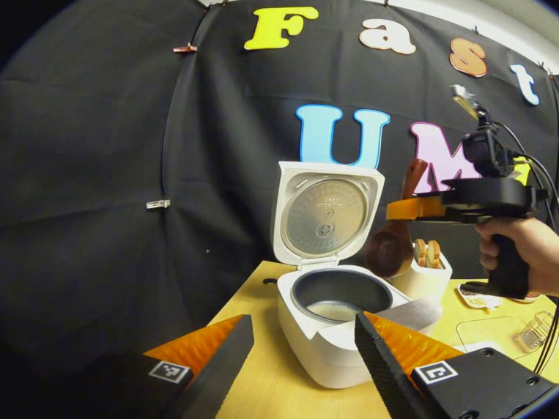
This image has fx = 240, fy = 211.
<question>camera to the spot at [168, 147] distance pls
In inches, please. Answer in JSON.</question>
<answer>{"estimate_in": 32.4}</answer>
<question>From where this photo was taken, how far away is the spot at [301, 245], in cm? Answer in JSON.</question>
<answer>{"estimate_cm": 50.6}</answer>
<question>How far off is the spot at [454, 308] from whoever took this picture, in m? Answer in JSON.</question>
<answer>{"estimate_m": 0.502}</answer>
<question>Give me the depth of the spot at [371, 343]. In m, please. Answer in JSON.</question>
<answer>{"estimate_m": 0.099}</answer>
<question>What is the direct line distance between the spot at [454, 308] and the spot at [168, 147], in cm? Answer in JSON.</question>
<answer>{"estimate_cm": 119.3}</answer>
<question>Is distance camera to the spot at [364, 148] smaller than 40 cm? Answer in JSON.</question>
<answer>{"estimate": false}</answer>
